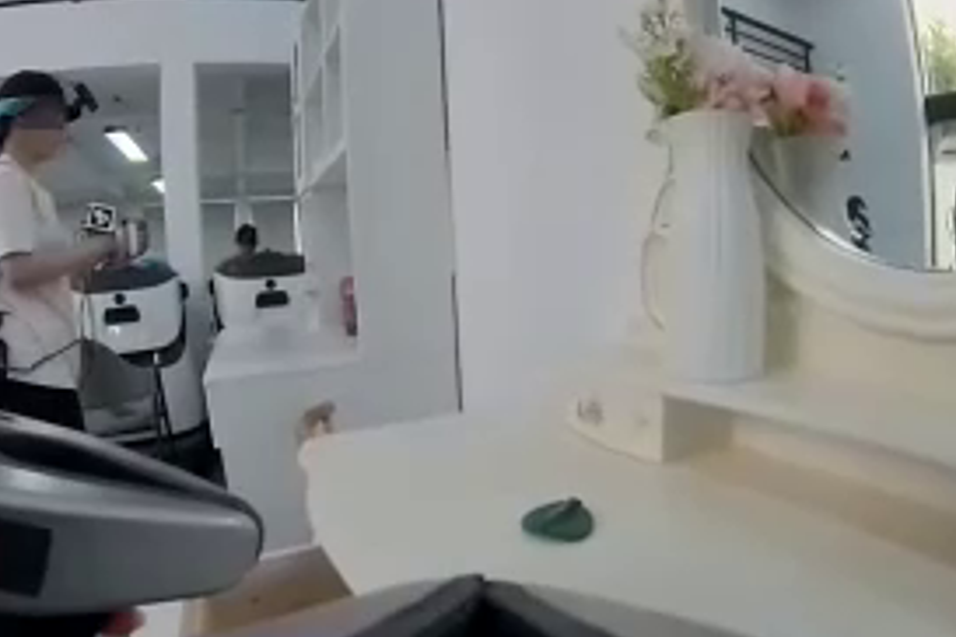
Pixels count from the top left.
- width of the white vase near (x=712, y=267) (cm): 8.0
